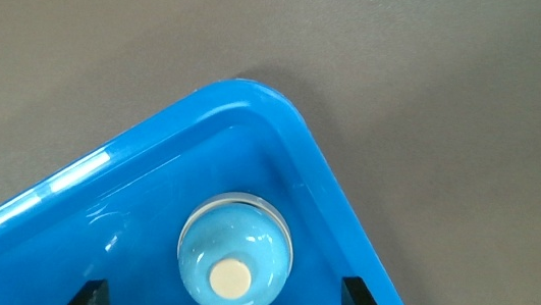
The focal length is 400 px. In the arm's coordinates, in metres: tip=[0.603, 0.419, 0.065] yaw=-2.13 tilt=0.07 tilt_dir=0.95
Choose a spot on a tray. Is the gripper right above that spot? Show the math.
Tray: pixel (259, 100)
Spot straight below the gripper: (231, 261)
Gap right in the image ≈ 0.013 m
Gap up in the image ≈ 0.075 m
Image right, in the arm's axes = (cos(yaw), sin(yaw)) = (cos(-2.13), sin(-2.13)) = (-0.531, -0.848)
Image up, in the arm's axes = (-sin(yaw), cos(yaw)) = (0.848, -0.531)
Move = gap right × image right + gap up × image up = 0.013 × (-0.531, -0.848) + 0.075 × (0.848, -0.531) = (0.057, -0.051) m
Target = tip + move = (0.603, 0.419) + (0.057, -0.051) = (0.660, 0.368) m
Length of the move = √(0.057² + (-0.051)²) = 0.076 m
Lined up (within 0.02 m)? 0.076 ≥ 0.02, so no
